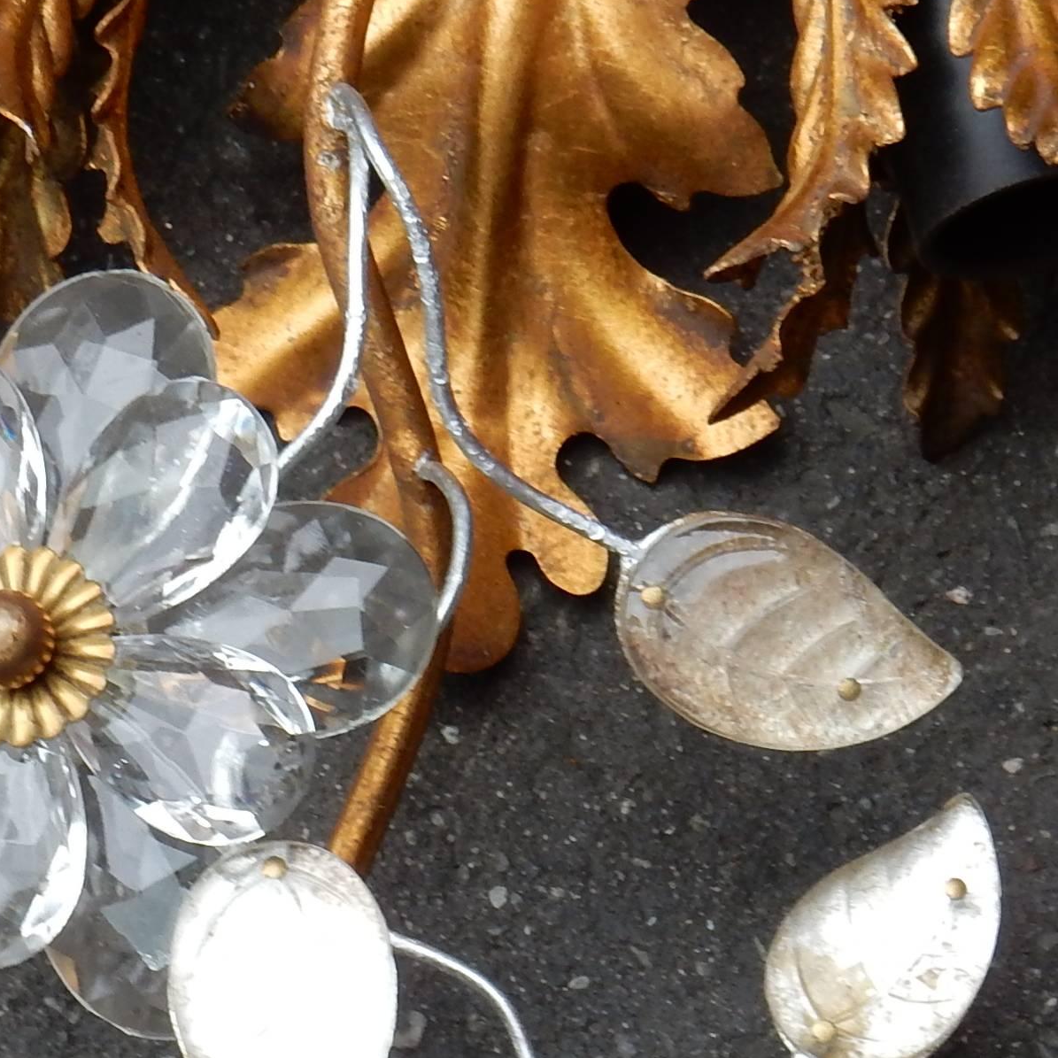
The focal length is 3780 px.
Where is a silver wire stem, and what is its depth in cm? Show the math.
Pixel: (435, 325)
Opposite edges: (325, 100), (620, 556)
Size in the image = √((620 − 325)² + (556 − 100)²) = 543 px
Actual size ≈ 7.4 cm
Distance from the camera = focal length × actual size / size in the image = 3780 × 7.4 / 543 = 51.5 cm
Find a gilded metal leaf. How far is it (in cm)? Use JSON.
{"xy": [524, 183], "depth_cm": 57.4}
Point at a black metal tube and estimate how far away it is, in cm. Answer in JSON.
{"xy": [975, 146], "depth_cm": 53.3}
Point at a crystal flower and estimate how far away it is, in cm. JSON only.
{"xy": [33, 649], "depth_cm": 48.9}
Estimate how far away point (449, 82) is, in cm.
57.0
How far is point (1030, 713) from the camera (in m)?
0.600
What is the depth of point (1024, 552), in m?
0.602
